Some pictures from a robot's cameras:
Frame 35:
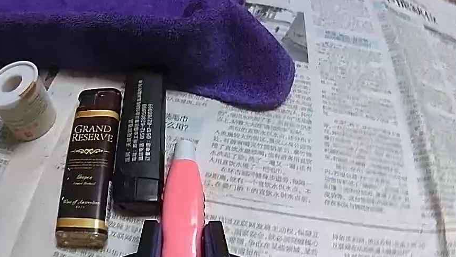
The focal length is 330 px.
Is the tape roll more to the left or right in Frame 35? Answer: left
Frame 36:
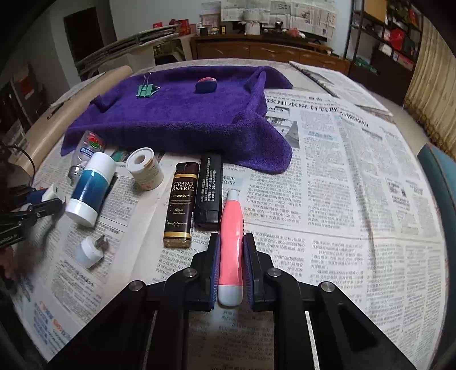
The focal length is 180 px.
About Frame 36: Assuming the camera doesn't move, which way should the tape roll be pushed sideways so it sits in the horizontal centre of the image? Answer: right
